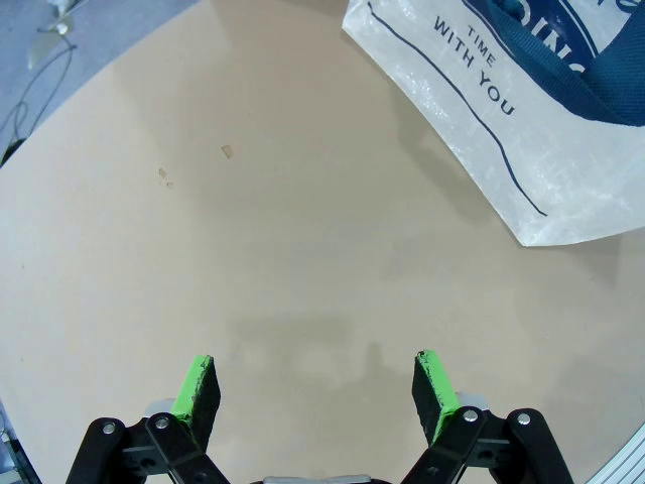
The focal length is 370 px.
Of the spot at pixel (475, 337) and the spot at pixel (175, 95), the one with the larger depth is the spot at pixel (175, 95).
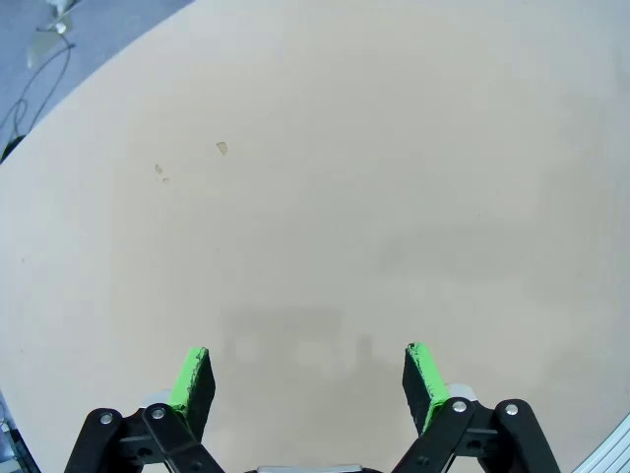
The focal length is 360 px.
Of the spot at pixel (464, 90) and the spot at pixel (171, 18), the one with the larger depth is the spot at pixel (171, 18).
